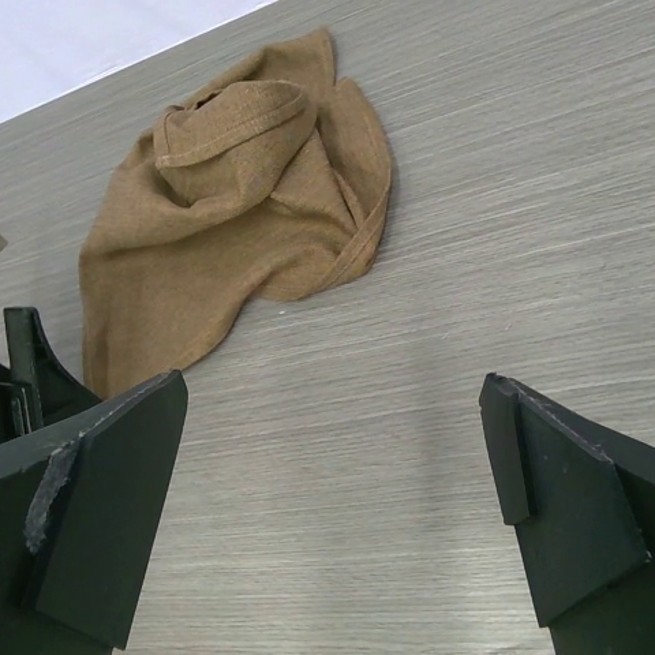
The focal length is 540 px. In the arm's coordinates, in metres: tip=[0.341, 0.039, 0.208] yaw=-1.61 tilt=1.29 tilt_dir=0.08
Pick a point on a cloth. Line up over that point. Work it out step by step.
Cloth: at (251, 194)
Going straight down, the gripper lands at: (467, 474)
Gap right in the image ≈ -0.120 m
Gap up in the image ≈ 0.185 m
Image right, in the arm's axes = (cos(yaw), sin(yaw)) = (cos(-1.61), sin(-1.61)) = (-0.039, -0.999)
Image up, in the arm's axes = (-sin(yaw), cos(yaw)) = (0.999, -0.039)
Move = gap right · image right + gap up · image up = -0.120 · (-0.039, -0.999) + 0.185 · (0.999, -0.039) = (0.189, 0.113) m
Goal = tip + move = (0.341, 0.039) + (0.189, 0.113) = (0.530, 0.152) m
Distance to move = √(0.189² + 0.113²) = 0.220 m
Already lined up (within 0.02 m)? 0.220 ≥ 0.02, so no
